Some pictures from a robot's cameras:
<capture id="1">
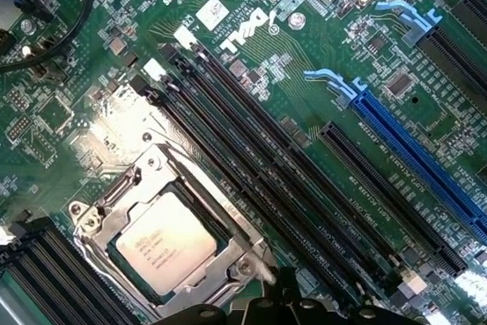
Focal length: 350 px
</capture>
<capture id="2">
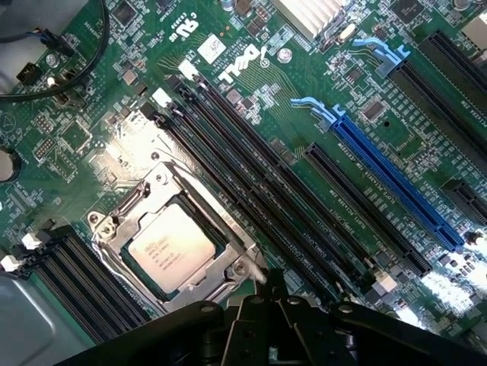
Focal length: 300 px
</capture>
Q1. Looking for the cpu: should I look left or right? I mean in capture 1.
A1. left

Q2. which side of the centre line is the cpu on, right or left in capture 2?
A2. left

